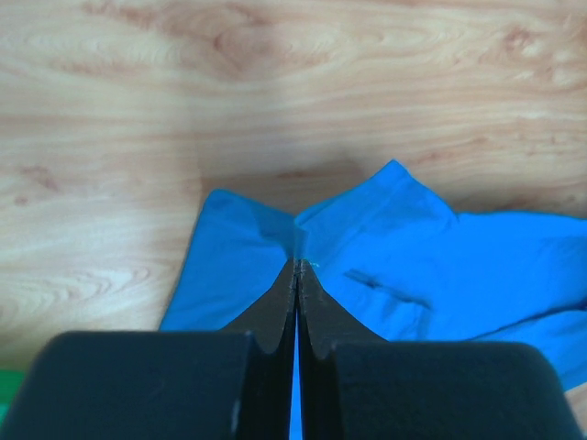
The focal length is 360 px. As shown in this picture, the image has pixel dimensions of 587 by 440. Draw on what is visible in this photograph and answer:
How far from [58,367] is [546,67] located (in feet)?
1.662

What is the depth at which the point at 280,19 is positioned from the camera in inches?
11.26

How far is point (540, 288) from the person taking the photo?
447mm

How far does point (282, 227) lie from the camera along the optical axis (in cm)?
30.7

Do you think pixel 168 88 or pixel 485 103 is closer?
pixel 168 88

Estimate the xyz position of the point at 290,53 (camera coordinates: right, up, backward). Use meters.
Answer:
(-0.008, 0.139, -0.293)

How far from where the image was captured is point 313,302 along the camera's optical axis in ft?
0.329

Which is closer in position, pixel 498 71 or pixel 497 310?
pixel 498 71

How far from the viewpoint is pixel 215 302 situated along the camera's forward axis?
298mm

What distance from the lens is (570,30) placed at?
15.79 inches

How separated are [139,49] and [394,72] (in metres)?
0.217

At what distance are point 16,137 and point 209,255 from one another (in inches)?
6.02

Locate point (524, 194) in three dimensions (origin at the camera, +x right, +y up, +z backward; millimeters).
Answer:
(261, 33, -413)

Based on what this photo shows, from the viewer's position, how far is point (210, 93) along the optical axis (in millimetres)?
276

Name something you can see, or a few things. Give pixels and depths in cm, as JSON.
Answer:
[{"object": "teal-blue t-shirt", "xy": [404, 238], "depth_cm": 34.4}]

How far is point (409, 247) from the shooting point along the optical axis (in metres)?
0.356

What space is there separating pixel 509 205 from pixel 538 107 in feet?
0.379
